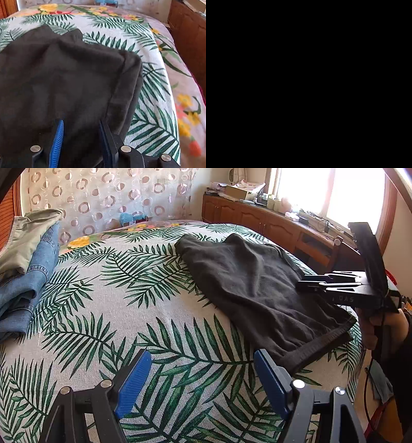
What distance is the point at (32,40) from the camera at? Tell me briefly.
About 0.204 meters from the camera.
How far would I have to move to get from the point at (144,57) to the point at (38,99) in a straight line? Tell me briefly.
Just about 0.164 meters.
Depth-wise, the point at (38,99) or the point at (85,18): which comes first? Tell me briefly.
Closer: the point at (38,99)
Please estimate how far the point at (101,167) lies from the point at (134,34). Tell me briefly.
Just about 0.248 meters.
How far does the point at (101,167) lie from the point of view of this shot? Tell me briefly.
Roughly 0.102 meters.
